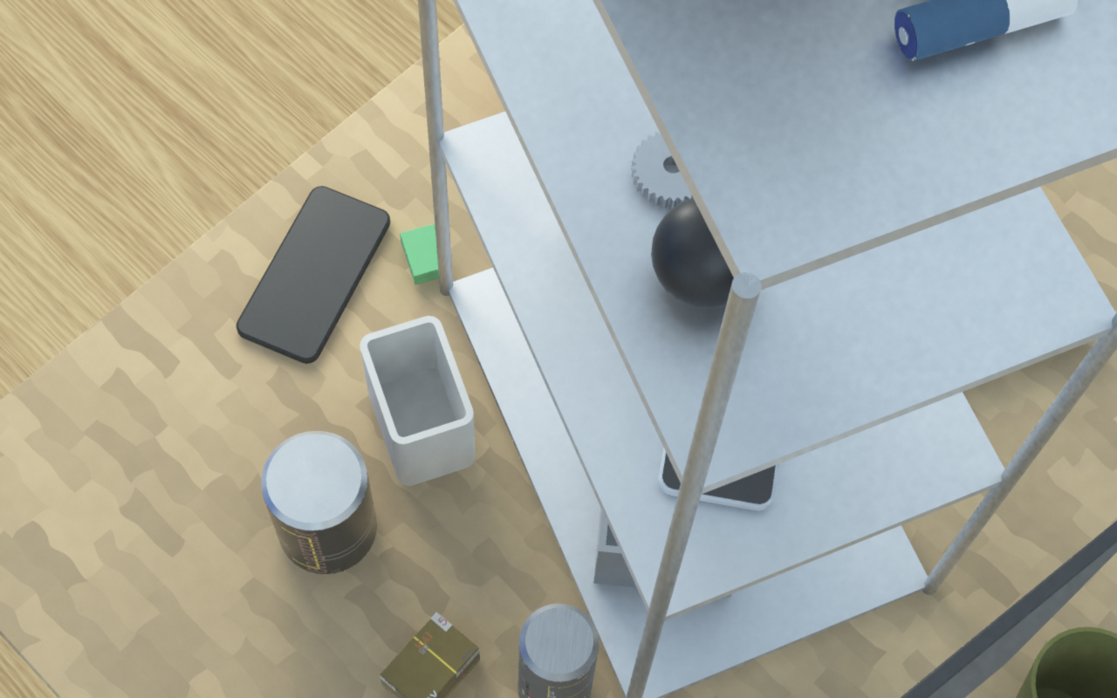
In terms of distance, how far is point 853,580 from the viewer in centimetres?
134.0

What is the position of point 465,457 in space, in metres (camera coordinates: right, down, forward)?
(-0.070, 0.082, 1.358)

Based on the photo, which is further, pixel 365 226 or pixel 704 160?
pixel 365 226

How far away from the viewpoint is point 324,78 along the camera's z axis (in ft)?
8.282

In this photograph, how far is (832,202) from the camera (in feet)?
2.261

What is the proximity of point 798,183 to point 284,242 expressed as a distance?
815 mm

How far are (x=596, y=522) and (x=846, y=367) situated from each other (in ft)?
1.552

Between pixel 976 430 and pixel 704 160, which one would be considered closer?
pixel 704 160

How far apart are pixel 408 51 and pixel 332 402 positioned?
1240 millimetres

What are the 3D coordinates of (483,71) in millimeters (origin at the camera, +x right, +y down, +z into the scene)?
(-63, -235, 1527)

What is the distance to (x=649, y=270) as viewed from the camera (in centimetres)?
93.1

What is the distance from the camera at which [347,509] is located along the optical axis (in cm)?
124.7

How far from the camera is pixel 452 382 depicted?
1.333 metres

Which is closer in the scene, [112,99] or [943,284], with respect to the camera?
[943,284]

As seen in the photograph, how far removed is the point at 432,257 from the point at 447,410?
0.128 m

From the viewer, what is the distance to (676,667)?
1309 mm

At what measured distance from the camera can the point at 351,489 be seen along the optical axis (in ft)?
4.109
